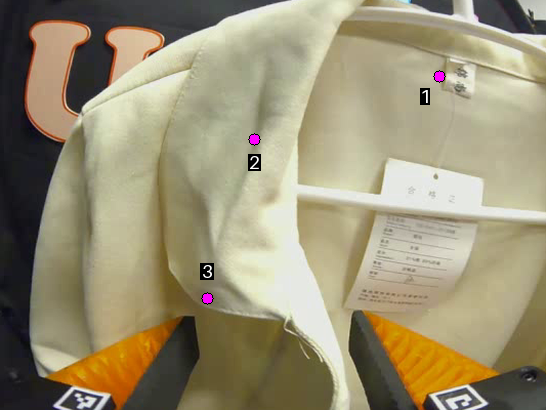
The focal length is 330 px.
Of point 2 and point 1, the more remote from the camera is point 1.
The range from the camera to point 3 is 12.0 cm.
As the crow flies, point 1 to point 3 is 15.9 cm.
